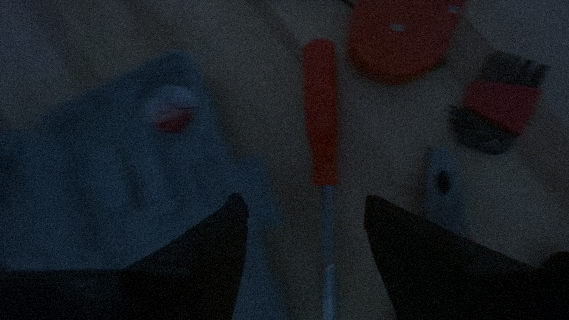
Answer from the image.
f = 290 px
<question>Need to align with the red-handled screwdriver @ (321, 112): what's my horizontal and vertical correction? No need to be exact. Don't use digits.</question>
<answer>right by one centimetre; up by two centimetres</answer>
